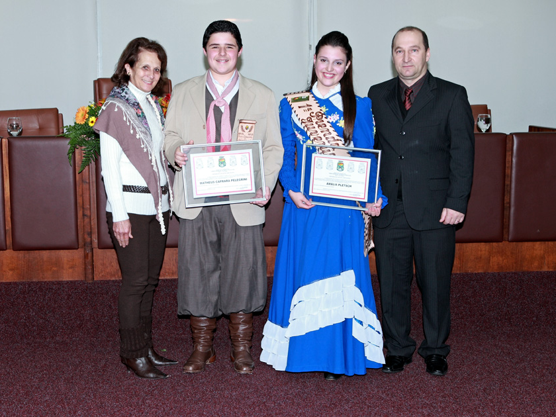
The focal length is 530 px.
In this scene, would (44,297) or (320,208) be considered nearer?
(320,208)

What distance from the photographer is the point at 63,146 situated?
2.96 m

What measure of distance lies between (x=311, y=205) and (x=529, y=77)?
4.38 metres

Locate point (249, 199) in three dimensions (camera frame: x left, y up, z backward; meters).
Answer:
(0.12, 0.04, -2.29)

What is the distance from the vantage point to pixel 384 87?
98.4 inches

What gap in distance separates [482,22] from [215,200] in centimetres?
460

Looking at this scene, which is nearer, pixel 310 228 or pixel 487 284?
pixel 310 228

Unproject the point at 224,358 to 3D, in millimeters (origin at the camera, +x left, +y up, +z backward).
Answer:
(267, -751, -2653)

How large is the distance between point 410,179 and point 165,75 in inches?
48.6

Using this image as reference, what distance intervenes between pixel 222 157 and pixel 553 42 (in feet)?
15.9

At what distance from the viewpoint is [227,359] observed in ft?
8.65

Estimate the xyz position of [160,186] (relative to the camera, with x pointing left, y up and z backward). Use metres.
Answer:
(0.51, 0.09, -2.32)

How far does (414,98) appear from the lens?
243 cm

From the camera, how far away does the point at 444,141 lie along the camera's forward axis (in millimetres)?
2391

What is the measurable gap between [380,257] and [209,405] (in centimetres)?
103

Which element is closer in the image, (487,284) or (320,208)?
(320,208)

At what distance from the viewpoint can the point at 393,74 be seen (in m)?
5.70

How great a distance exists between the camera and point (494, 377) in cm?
244

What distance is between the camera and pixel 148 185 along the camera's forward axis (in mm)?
2259

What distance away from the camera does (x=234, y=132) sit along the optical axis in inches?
92.2

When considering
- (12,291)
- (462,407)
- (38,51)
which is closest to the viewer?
(462,407)

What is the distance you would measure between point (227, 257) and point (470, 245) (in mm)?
1594

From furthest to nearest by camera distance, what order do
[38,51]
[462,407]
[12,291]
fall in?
[38,51], [12,291], [462,407]
